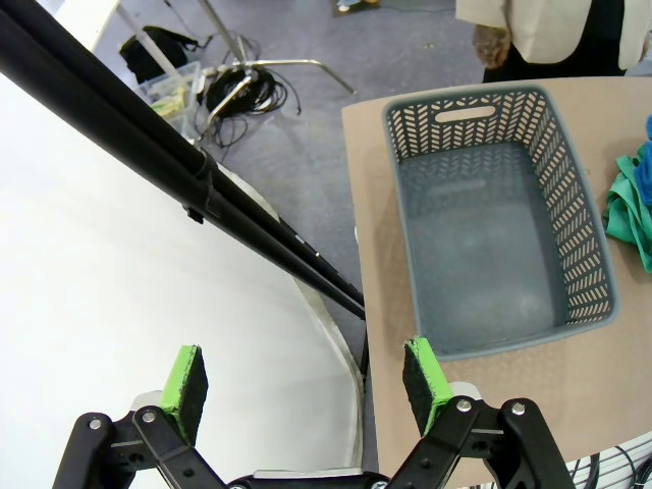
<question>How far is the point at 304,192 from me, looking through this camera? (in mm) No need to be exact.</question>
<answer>1583</answer>
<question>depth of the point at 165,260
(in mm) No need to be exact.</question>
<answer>624</answer>
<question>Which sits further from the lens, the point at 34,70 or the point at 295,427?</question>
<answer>point at 295,427</answer>
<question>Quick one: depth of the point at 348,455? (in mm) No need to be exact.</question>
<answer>1140</answer>
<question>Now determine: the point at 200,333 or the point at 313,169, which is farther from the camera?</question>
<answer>point at 313,169</answer>
